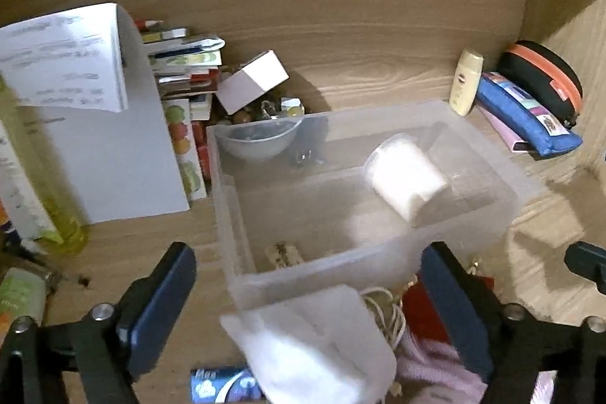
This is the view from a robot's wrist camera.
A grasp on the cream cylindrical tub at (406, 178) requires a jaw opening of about 6.6 cm.
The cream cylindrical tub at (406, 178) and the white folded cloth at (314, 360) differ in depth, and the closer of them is the white folded cloth.
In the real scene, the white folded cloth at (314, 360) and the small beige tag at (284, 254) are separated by 10.4 cm, point to point.
